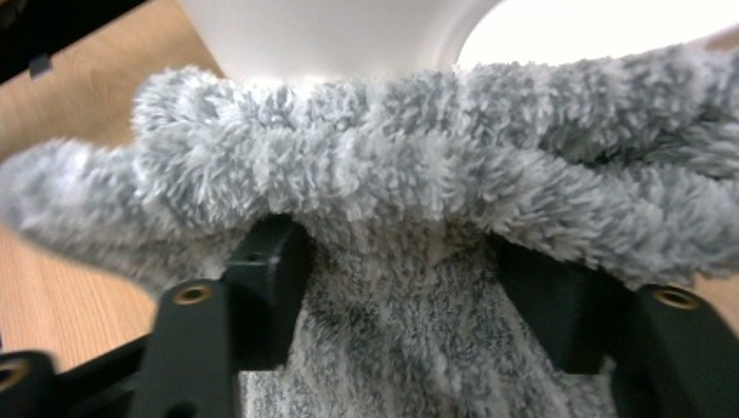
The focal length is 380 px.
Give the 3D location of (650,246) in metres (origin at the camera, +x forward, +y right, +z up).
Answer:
(0.068, 0.051, -0.007)

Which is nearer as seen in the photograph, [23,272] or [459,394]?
[459,394]

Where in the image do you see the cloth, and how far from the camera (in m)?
(393, 183), 0.070 m

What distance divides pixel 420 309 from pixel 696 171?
0.064 m

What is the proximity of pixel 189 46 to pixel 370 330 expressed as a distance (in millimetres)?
362

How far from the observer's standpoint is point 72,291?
20.0 cm

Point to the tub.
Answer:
[332,33]

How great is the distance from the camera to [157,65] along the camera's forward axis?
0.345 metres

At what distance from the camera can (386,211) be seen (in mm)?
72

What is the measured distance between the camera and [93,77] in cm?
36.3

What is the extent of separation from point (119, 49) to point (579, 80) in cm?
45.8

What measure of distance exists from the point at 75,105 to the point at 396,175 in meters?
0.385

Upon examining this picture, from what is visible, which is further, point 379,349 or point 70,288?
point 70,288

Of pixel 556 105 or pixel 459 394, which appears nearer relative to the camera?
pixel 556 105

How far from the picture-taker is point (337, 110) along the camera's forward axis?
75mm

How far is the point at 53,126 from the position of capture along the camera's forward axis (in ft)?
1.044

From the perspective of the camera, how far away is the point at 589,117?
70 mm

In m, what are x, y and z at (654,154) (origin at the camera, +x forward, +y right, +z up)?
(0.075, 0.057, 0.011)

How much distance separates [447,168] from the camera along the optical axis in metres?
0.070
